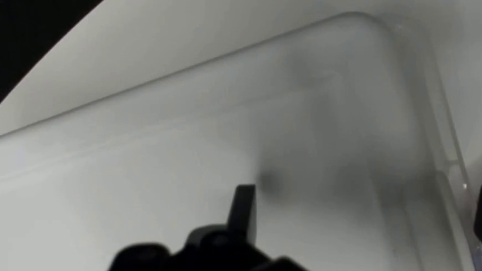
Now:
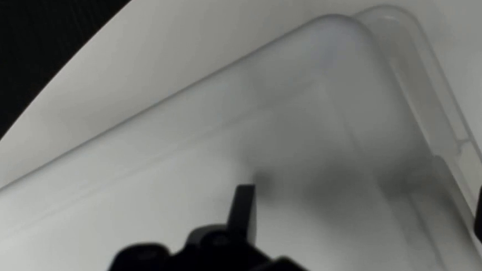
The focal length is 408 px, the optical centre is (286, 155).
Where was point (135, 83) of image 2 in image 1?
[113, 71]
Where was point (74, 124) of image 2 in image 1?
[55, 107]
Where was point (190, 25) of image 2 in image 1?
[165, 20]
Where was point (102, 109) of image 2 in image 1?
[82, 94]
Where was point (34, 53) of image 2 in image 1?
[54, 30]
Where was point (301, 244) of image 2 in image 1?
hidden
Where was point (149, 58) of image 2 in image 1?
[127, 48]
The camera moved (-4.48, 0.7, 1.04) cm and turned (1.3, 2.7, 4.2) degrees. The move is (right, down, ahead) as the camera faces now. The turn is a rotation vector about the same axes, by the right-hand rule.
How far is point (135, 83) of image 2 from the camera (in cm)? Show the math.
In image 1: (113, 71)
Lens distortion: small
Without the rotation = (113, 71) rotated by (-1.3, -2.7, -4.2) degrees = (85, 93)
Shift in x = 85 - 135 = -50 px
Pixels from centre = 85 - 286 = -201 px
Depth = (focal length × move right - pixels from centre × move ahead) / shift = (408 × (-4.48) - (-201) × 1.04) / (-50) = (-1827.84 - (-209.04)) / (-50) = -1618.8 / (-50) = 32.4 cm
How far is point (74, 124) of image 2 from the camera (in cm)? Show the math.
In image 1: (55, 107)
Lens distortion: small
Without the rotation = (55, 107) rotated by (-1.3, -2.7, -4.2) degrees = (27, 133)
Shift in x = 27 - 74 = -47 px
Pixels from centre = 27 - 286 = -259 px
Depth = (focal length × move right - pixels from centre × move ahead) / shift = (408 × (-4.48) - (-259) × 1.04) / (-47) = (-1827.84 - (-269.36)) / (-47) = -1558.48 / (-47) = 33.2 cm
